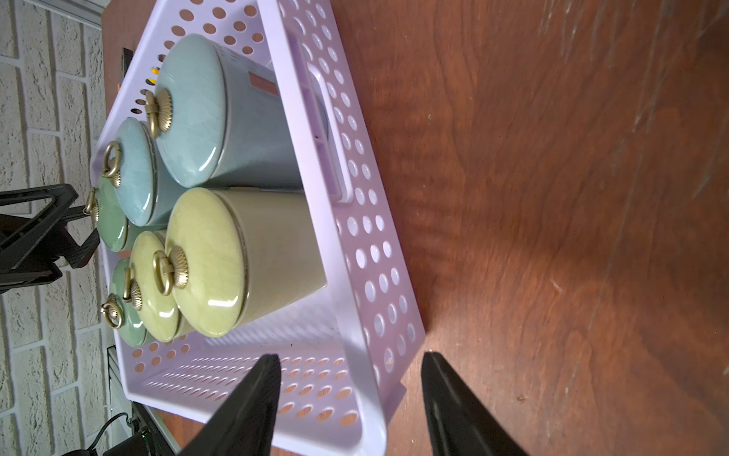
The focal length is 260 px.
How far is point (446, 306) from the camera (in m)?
0.148
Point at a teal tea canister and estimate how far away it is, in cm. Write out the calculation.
Location: (122, 319)
Edge pixels: (112, 276), (134, 347)
Span in the image = √((134 − 112)² + (347 − 276)²) = 74 px
Actual span ≈ 6.3 cm
Depth = focal length × actual span ÷ span in the image = 260 × 6.3 ÷ 74 = 22.1 cm
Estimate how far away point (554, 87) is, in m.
0.113
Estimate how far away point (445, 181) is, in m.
0.143
